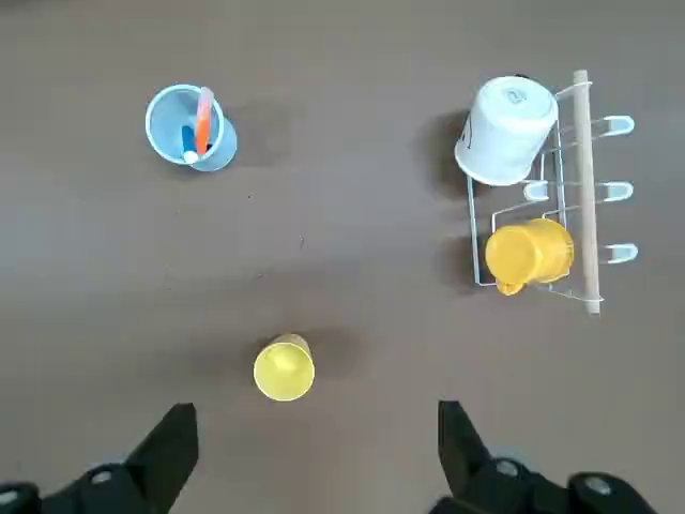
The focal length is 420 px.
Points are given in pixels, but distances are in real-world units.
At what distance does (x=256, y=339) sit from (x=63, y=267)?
29.0 cm

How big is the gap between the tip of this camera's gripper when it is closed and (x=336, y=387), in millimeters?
472

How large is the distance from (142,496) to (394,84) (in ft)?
1.862

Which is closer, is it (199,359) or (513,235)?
(513,235)

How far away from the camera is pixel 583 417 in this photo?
0.623 m

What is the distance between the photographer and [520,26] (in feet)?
1.860

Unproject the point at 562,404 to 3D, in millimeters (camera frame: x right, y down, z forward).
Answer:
(330, 219, 620)

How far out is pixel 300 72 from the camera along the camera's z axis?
1.853 feet

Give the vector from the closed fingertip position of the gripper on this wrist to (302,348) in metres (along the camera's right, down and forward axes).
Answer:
(-0.045, 0.062, 0.382)

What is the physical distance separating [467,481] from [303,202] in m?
0.508

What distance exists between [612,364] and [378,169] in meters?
0.456

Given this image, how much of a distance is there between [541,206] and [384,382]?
341 mm

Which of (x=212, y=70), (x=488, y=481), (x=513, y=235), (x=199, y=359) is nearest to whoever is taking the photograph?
(x=488, y=481)

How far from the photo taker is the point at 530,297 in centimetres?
60.3

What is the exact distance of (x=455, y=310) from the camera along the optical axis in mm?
602

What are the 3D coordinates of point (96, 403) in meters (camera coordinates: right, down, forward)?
(-0.361, 0.211, 0.601)

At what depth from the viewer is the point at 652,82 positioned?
579mm

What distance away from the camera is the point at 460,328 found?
60.5cm

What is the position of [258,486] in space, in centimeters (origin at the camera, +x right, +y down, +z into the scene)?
(-12.9, 34.3, 62.0)

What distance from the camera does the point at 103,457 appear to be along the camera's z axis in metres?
0.609

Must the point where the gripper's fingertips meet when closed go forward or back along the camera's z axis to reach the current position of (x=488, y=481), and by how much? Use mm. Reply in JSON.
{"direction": "back", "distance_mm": 65}

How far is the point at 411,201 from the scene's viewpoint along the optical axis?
58.6 cm

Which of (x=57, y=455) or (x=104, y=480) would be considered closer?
(x=104, y=480)

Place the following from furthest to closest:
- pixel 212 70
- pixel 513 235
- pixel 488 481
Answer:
pixel 212 70 > pixel 513 235 > pixel 488 481

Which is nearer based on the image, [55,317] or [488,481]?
[488,481]

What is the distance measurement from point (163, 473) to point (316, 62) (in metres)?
0.556

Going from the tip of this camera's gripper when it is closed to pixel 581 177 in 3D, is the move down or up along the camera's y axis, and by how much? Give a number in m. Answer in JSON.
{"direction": "up", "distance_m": 0.140}
